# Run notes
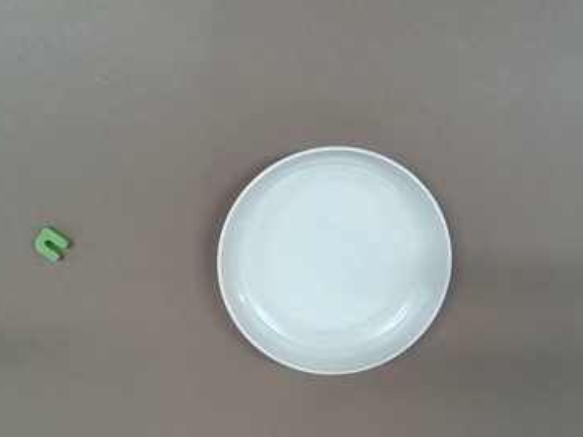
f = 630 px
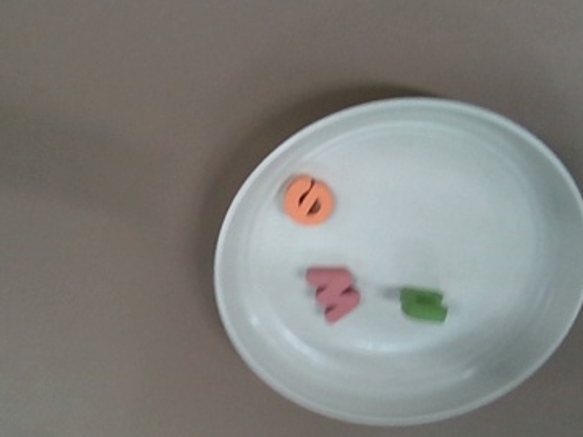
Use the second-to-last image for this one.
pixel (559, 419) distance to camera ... 578 millimetres.
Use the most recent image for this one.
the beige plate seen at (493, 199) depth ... 329 millimetres.
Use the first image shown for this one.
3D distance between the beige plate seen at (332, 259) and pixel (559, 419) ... 271 millimetres.
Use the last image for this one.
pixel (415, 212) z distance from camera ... 336 millimetres.
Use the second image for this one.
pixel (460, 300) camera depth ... 358 millimetres.
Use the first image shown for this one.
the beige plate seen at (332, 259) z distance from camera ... 548 millimetres.
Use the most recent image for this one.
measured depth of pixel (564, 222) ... 320 millimetres.
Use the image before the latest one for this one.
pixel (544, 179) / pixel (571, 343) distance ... 156 millimetres.
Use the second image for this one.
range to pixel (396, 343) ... 374 millimetres.
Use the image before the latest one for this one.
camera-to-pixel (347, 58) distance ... 524 millimetres.
